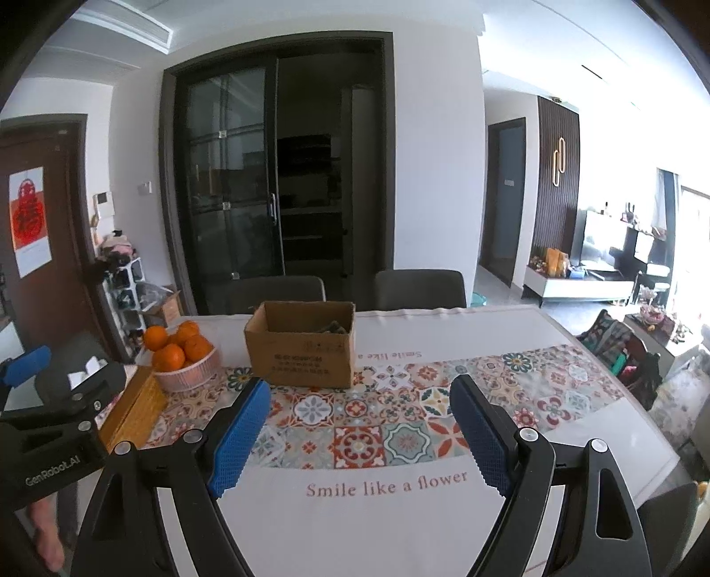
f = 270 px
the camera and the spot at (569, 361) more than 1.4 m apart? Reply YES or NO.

NO

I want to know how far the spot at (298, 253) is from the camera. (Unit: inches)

Roughly 138.5 in.

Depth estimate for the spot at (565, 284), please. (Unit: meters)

It's roughly 2.268 m from the lens.

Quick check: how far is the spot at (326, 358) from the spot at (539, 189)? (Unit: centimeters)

~287.9 cm

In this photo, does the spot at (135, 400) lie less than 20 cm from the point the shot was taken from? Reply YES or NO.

NO

